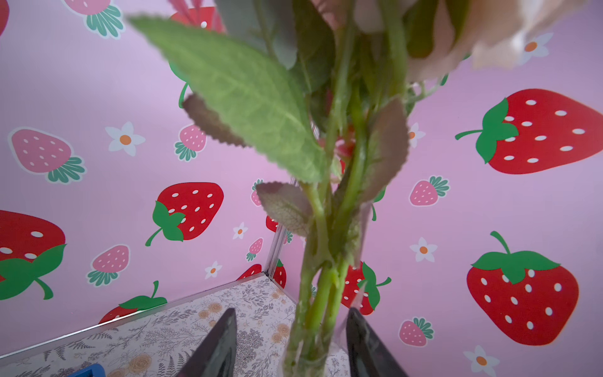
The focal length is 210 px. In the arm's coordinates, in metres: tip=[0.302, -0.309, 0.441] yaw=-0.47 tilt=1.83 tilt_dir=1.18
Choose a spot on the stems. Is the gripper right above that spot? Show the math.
Stems: at (321, 294)
Where the gripper would land: (294, 315)
Gap right in the image ≈ 0.006 m
Gap up in the image ≈ -0.006 m, after correcting for the viewing angle (in raw pixels, the point is above the landing spot)
Image right, in the arm's axes = (cos(yaw), sin(yaw)) = (cos(-0.47), sin(-0.47)) = (0.892, -0.453)
Image up, in the arm's axes = (-sin(yaw), cos(yaw)) = (0.453, 0.892)
Move = gap right × image right + gap up × image up = 0.006 × (0.892, -0.453) + (-0.006) × (0.453, 0.892) = (0.003, -0.008) m
Target = tip + move = (0.302, -0.309) + (0.003, -0.008) = (0.305, -0.317) m
Distance to move = √(0.003² + (-0.008)²) = 0.009 m
Lined up (within 0.02 m)? 0.009 < 0.02, so yes
